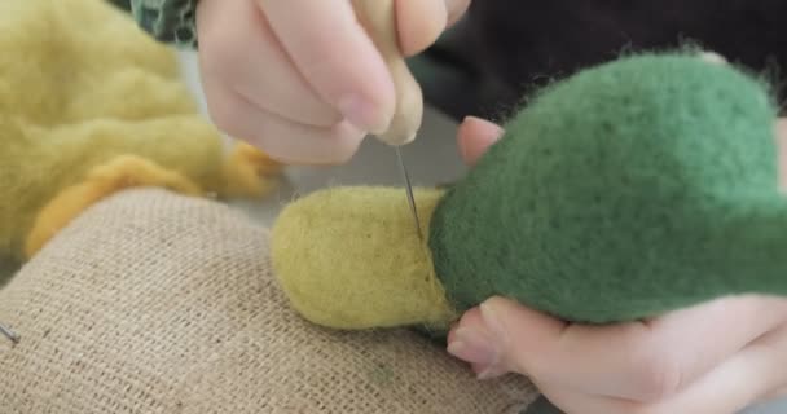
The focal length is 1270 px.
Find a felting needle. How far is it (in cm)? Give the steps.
Position in the image: (409, 192)
Opposite edges: (398, 146), (422, 239)
Apparent size = √((422 - 398)² + (239 - 146)²) = 96 px
Physical size ≈ 3.5 cm
Distance from the camera = focal length · physical size / apparent size = 1270 · 3.5 / 96 = 46.3 cm
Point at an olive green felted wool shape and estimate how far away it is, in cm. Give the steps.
Position in the image: (621, 197)
Opposite edges: (432, 251), (777, 150)
Apparent size = √((777 - 432)² + (251 - 150)²) = 359 px
Physical size ≈ 10.5 cm
Distance from the camera = focal length · physical size / apparent size = 1270 · 10.5 / 359 = 37.1 cm
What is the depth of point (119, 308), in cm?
47.2
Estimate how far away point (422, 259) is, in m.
0.455
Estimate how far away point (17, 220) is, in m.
0.557
